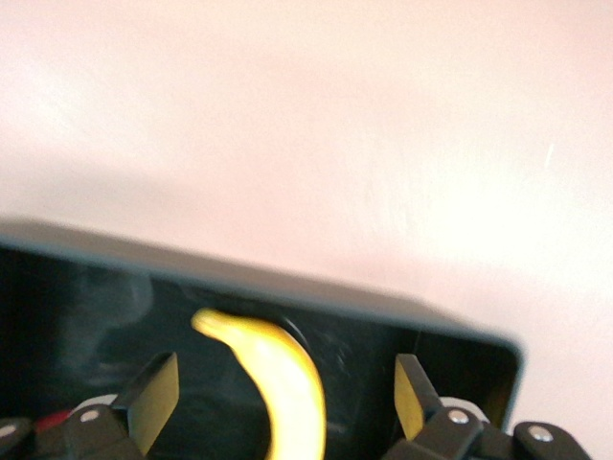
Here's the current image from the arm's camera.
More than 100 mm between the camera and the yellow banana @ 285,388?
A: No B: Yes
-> B
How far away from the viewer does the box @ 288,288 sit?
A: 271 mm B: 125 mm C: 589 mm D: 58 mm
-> A
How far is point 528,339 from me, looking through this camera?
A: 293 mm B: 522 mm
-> A
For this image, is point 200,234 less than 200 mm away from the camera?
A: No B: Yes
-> A
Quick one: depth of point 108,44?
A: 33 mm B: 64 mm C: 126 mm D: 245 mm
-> D
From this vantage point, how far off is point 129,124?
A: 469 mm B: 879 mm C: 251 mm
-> C
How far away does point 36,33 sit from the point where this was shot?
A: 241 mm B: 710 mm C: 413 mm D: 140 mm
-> A
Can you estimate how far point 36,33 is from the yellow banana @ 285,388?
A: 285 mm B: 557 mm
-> A
